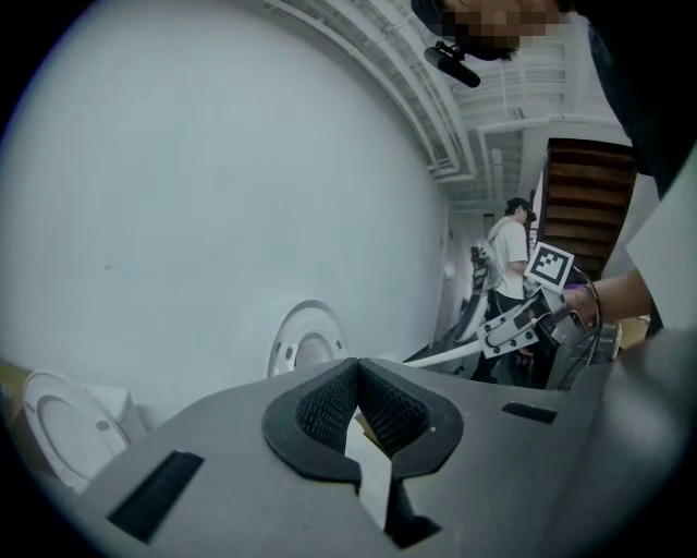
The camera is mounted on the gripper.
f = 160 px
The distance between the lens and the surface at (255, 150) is 0.49 meters.
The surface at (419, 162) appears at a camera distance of 1.49 meters.
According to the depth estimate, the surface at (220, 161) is 0.42 meters from the camera.
